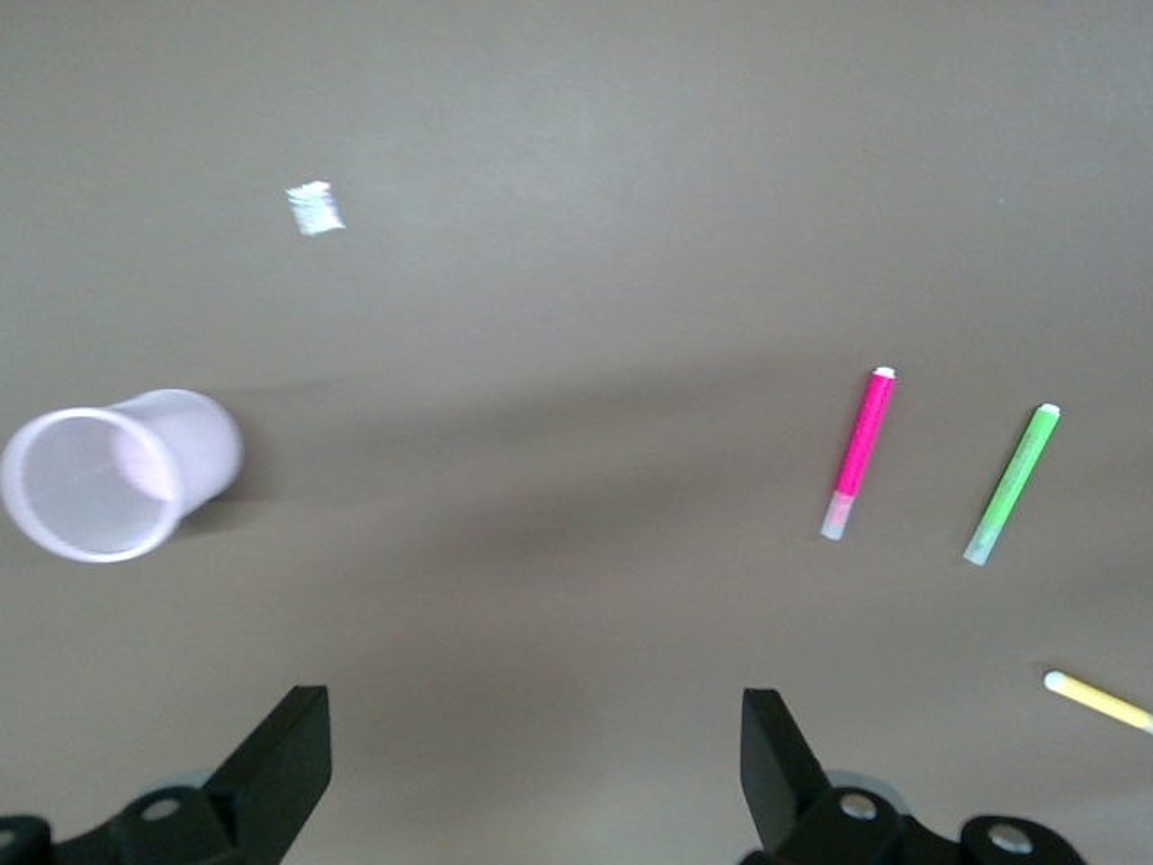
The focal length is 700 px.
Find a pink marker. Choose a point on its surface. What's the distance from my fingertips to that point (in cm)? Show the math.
Where the fingertips would meet: at (538, 704), depth ≈ 16.4 cm
Pink marker: at (878, 391), depth ≈ 49.9 cm
Ahead = object depth - fingertip depth = 49.9 - 16.4 = 33.5 cm
Right of the fingertips ≈ 22.3 cm
Down from the fingertips ≈ -9.7 cm
Total distance = √(ahead² + right² + down²) = √(33.5² + 22.3² + (-9.7)²) = 41.4 cm
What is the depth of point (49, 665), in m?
0.51
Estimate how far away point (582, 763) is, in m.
0.57
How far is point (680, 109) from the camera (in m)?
0.45
